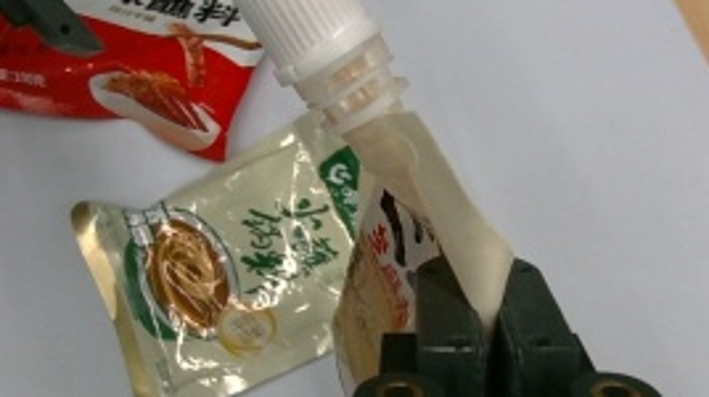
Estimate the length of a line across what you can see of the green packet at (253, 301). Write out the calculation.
Actual size ≈ 11.0 cm
Edge pixels: (207, 179), (281, 372)
Size in pixels = √((281 − 207)² + (372 − 179)²) = 207 px
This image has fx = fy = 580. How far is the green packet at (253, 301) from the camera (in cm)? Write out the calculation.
Distance = focal length × actual size ÷ size in pixels = 580 × 11.0 ÷ 207 = 30.8 cm
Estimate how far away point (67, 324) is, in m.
0.288
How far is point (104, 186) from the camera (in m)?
0.313
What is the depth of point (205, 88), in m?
0.320
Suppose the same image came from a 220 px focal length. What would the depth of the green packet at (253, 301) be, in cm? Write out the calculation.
Distance = focal length × actual size ÷ size in pixels = 220 × 11.0 ÷ 207 = 11.7 cm
